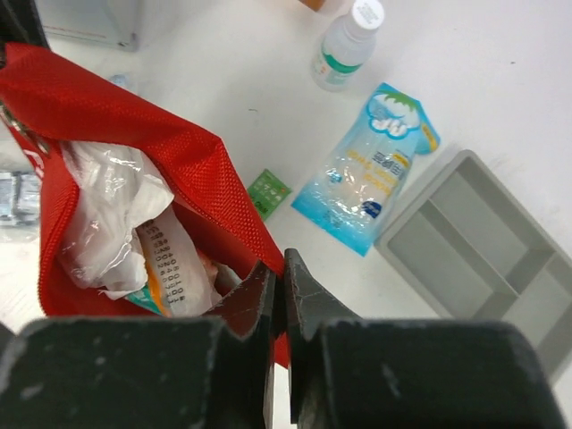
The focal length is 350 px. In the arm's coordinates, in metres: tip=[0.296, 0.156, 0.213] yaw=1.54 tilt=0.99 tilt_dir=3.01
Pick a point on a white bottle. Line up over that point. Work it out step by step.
White bottle: pixel (349, 40)
Spot straight below the gripper: (252, 251)
Error right in the picture: about 0.075 m
Error up in the picture: about 0.180 m
Picture right, in the arm's axes = (cos(yaw), sin(yaw)) = (cos(1.54), sin(1.54)) = (0.031, 1.000)
Picture up, in the arm's axes = (-sin(yaw), cos(yaw)) = (-1.000, 0.031)
Move = error right * picture right + error up * picture up = 0.075 * (0.031, 1.000) + 0.180 * (-1.000, 0.031) = (-0.178, 0.081) m
Target = tip + move = (0.296, 0.156) + (-0.178, 0.081) = (0.118, 0.237) m
Distance to move = sqrt((-0.178)^2 + 0.081^2) = 0.196 m
Lined up before moving (within 0.02 m)? 0.196 >= 0.02, so no
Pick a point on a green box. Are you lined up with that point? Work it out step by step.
Green box: pixel (269, 191)
Spot straight below the gripper: (252, 251)
Error right in the picture: about 0.014 m
Error up in the picture: about 0.057 m
Picture right, in the arm's axes = (cos(yaw), sin(yaw)) = (cos(1.54), sin(1.54)) = (0.031, 1.000)
Picture up, in the arm's axes = (-sin(yaw), cos(yaw)) = (-1.000, 0.031)
Move = error right * picture right + error up * picture up = 0.014 * (0.031, 1.000) + 0.057 * (-1.000, 0.031) = (-0.057, 0.016) m
Target = tip + move = (0.296, 0.156) + (-0.057, 0.016) = (0.239, 0.172) m
Distance to move = sqrt((-0.057)^2 + 0.016^2) = 0.059 m
Lined up (within 0.02 m)? 0.059 >= 0.02, so no
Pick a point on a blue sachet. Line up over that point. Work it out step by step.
Blue sachet: pixel (371, 171)
Spot straight below the gripper: (252, 251)
Error right in the picture: about 0.121 m
Error up in the picture: about 0.083 m
Picture right, in the arm's axes = (cos(yaw), sin(yaw)) = (cos(1.54), sin(1.54)) = (0.031, 1.000)
Picture up, in the arm's axes = (-sin(yaw), cos(yaw)) = (-1.000, 0.031)
Move = error right * picture right + error up * picture up = 0.121 * (0.031, 1.000) + 0.083 * (-1.000, 0.031) = (-0.079, 0.124) m
Target = tip + move = (0.296, 0.156) + (-0.079, 0.124) = (0.217, 0.280) m
Distance to move = sqrt((-0.079)^2 + 0.124^2) = 0.147 m
Lined up before moving (within 0.02 m)? 0.147 >= 0.02, so no
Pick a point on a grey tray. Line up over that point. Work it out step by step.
Grey tray: pixel (483, 255)
Spot straight below the gripper: (252, 251)
Error right in the picture: about 0.256 m
Error up in the picture: about -0.004 m
Picture right, in the arm's axes = (cos(yaw), sin(yaw)) = (cos(1.54), sin(1.54)) = (0.031, 1.000)
Picture up, in the arm's axes = (-sin(yaw), cos(yaw)) = (-1.000, 0.031)
Move = error right * picture right + error up * picture up = 0.256 * (0.031, 1.000) + (-0.004) * (-1.000, 0.031) = (0.012, 0.256) m
Target = tip + move = (0.296, 0.156) + (0.012, 0.256) = (0.308, 0.412) m
Distance to move = sqrt(0.012^2 + 0.256^2) = 0.256 m
Lined up before moving (within 0.02 m)? 0.256 >= 0.02, so no
